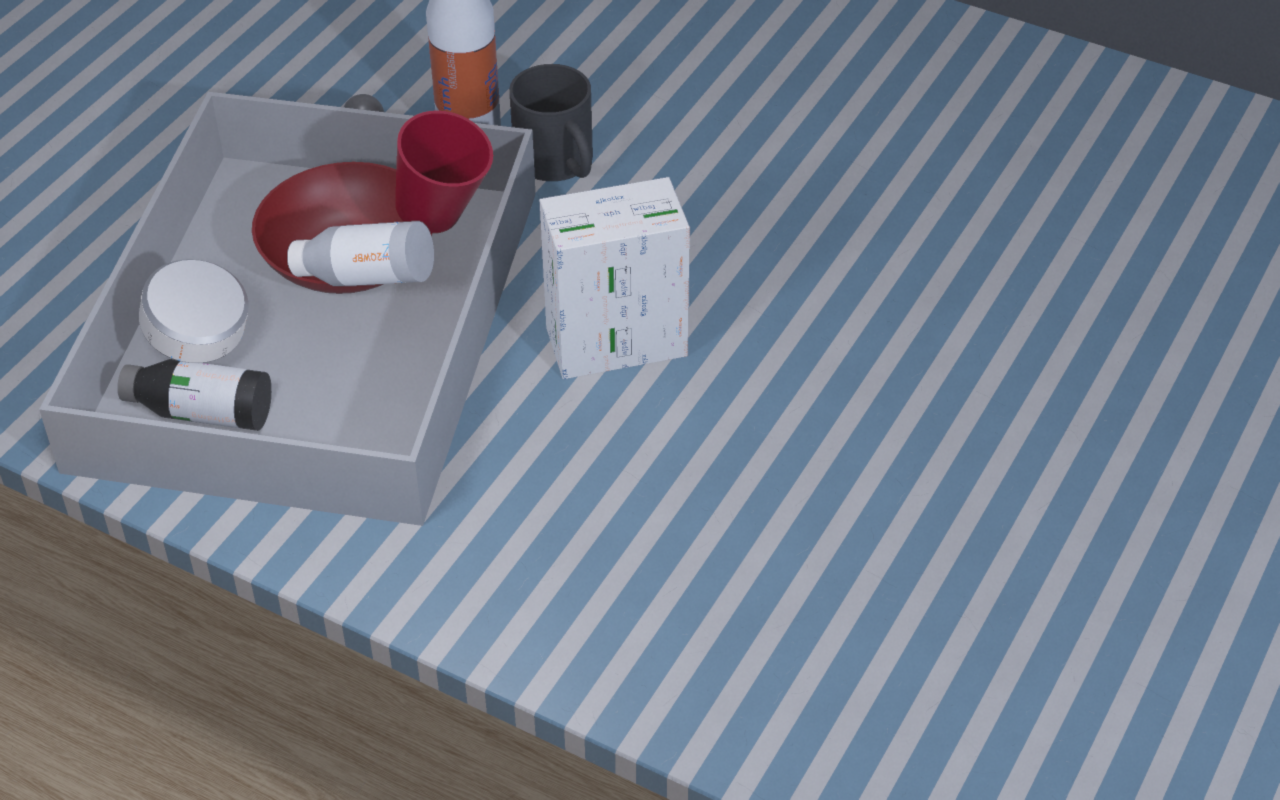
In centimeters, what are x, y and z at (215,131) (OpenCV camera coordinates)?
(-38.7, -24.5, 189.1)

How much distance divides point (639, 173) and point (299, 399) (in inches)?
15.81

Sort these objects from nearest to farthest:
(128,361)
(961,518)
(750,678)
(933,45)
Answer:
(750,678) → (961,518) → (128,361) → (933,45)

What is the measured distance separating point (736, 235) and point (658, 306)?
0.185 metres

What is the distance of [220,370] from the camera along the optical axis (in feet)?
5.466

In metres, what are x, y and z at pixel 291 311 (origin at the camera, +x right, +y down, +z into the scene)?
(-0.299, -0.076, 1.780)

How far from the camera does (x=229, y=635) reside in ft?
8.242

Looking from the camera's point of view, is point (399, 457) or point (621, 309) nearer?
point (399, 457)

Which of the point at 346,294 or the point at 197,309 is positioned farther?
the point at 346,294

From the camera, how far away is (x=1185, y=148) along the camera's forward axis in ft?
6.328

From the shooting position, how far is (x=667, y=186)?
1672 millimetres

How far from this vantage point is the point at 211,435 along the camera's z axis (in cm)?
158.7

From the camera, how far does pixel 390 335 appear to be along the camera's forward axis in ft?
5.773

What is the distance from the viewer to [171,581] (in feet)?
8.431

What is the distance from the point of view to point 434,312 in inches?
70.02

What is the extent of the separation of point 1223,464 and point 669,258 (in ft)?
1.551

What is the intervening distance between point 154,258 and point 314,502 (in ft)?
1.003
